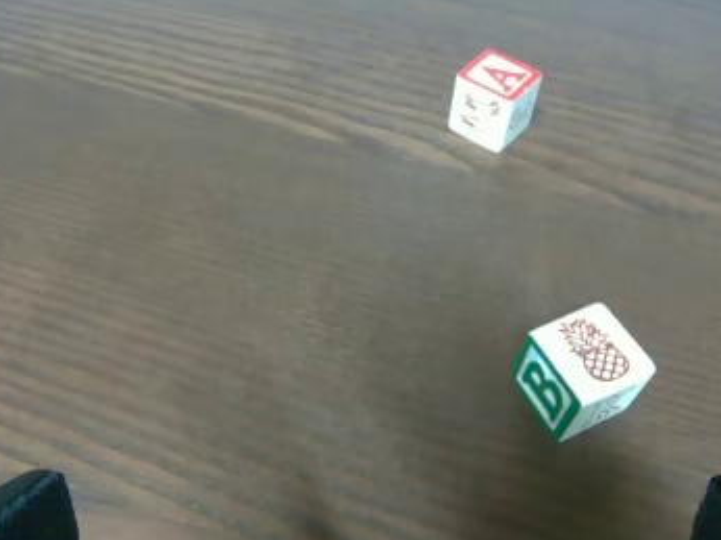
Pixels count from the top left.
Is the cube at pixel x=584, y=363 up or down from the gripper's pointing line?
down

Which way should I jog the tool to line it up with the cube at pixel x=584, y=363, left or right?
right

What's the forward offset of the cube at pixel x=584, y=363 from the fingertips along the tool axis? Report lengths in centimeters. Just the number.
10.7

